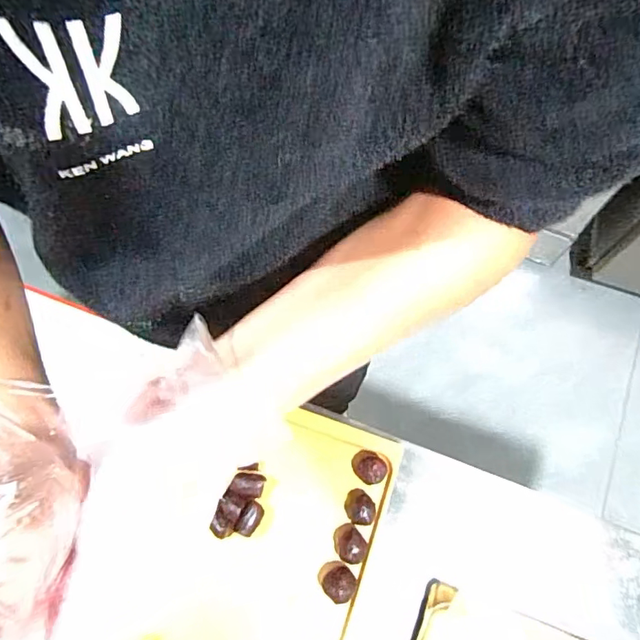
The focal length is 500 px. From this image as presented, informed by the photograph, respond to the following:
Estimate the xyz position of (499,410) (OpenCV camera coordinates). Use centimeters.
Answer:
(49.5, 24.6, 136.2)

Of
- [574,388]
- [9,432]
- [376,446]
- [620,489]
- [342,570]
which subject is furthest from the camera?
[574,388]

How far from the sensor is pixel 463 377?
55.53 inches

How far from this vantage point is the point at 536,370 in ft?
4.656

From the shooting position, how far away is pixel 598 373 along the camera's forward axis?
142.5 cm

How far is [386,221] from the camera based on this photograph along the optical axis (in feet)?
1.017

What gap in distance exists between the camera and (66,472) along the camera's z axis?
0.227 meters

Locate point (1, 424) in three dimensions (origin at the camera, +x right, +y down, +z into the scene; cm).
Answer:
(-14.5, 4.8, 23.9)

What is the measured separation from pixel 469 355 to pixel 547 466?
13.79 inches

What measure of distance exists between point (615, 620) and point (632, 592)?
0.034 meters

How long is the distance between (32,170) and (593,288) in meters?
1.586

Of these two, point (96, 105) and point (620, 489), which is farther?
point (620, 489)

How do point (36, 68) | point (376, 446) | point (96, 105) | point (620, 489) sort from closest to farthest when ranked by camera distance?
point (36, 68) < point (96, 105) < point (376, 446) < point (620, 489)

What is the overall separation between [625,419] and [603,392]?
0.090m

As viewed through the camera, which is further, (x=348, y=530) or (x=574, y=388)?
(x=574, y=388)

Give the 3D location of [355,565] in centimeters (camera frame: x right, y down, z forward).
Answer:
(4.0, 26.5, 54.8)

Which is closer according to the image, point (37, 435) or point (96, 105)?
point (96, 105)

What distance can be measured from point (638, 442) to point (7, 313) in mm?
1529

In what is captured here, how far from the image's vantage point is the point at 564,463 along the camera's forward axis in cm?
129.3

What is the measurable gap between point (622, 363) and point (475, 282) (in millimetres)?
1388

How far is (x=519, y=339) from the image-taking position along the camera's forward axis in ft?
4.782

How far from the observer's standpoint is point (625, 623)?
517mm

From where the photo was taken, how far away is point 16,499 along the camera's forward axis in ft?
0.678
